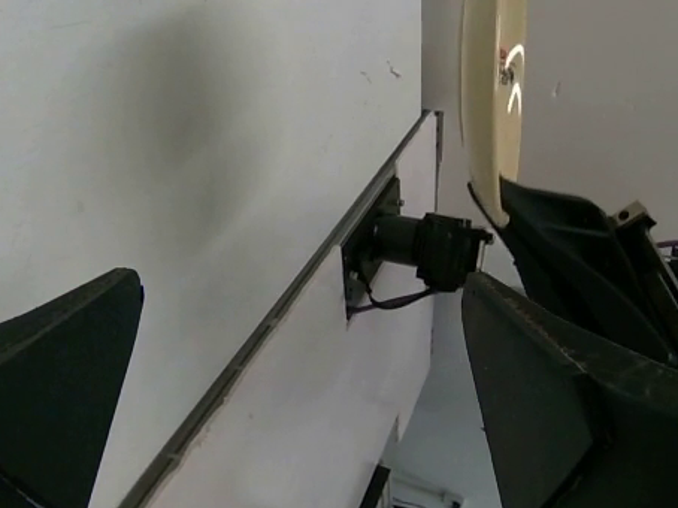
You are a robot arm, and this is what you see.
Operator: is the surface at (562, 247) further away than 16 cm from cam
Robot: yes
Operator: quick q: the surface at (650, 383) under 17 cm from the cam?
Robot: yes
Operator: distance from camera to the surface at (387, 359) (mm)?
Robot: Roughly 958 mm.
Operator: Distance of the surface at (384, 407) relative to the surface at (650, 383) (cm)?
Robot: Best guess: 96 cm.
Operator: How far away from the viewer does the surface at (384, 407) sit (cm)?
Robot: Roughly 100 cm.
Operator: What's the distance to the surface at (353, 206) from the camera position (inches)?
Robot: Somewhere near 28 in.
